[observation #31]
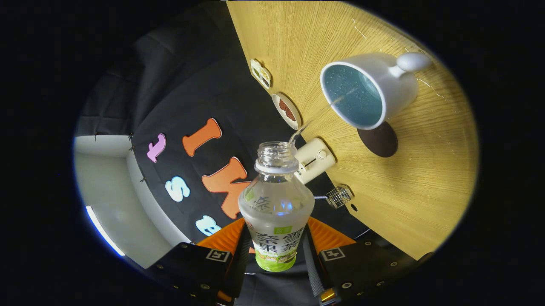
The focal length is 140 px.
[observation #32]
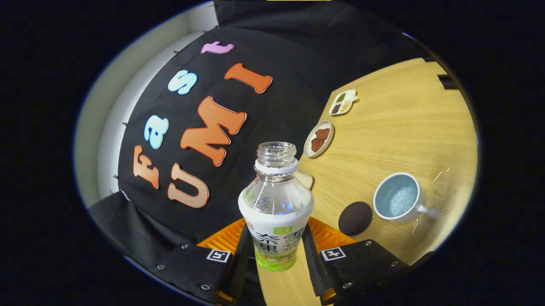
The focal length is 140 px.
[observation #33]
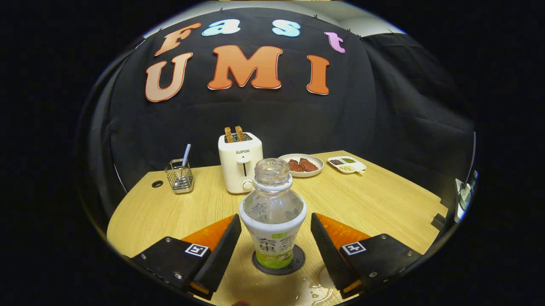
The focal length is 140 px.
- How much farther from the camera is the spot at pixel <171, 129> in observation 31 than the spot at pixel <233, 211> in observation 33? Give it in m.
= 0.493
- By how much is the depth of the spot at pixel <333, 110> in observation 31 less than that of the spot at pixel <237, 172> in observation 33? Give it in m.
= 0.060
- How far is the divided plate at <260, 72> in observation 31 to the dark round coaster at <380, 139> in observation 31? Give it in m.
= 0.517
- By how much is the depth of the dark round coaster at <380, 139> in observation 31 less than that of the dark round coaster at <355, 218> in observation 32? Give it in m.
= 0.056
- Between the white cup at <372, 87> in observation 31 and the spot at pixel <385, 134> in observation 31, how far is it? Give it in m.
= 0.112
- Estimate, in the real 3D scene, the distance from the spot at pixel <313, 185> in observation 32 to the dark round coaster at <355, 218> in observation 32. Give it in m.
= 0.243
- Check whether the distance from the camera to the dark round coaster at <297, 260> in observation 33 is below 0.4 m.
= Yep
